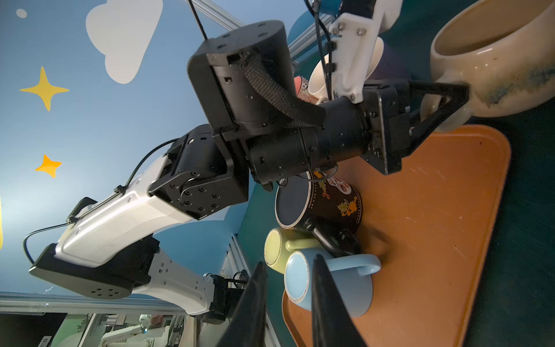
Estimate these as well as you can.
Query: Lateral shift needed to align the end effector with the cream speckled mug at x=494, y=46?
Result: 173 millimetres to the right
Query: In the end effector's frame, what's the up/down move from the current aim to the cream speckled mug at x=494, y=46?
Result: 96 millimetres up
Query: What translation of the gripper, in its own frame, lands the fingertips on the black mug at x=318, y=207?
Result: 59 millimetres to the right / 97 millimetres down / 168 millimetres forward
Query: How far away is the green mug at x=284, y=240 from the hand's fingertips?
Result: approximately 238 millimetres
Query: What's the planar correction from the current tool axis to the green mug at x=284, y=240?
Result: 8 millimetres to the right / 164 millimetres down
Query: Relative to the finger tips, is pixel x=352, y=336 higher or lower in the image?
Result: lower
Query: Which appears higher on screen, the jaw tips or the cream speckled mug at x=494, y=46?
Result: the cream speckled mug at x=494, y=46
